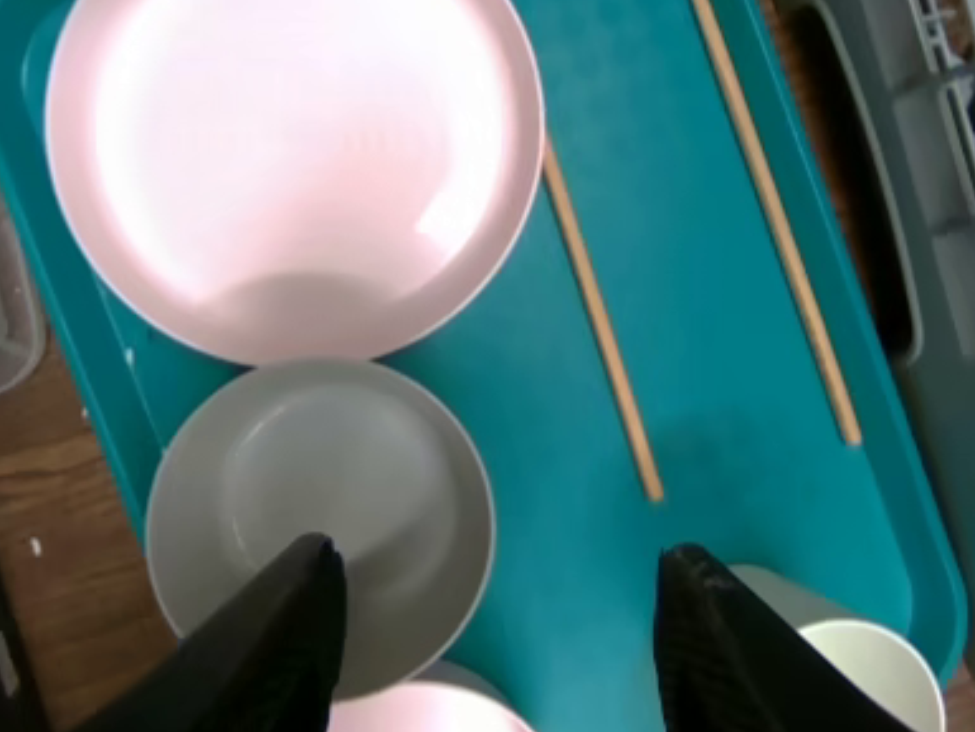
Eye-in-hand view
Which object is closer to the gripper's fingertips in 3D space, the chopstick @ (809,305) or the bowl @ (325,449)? The bowl.
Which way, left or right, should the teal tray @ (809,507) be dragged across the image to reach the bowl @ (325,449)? Left.
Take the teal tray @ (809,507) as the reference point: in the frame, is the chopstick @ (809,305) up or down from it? Up.
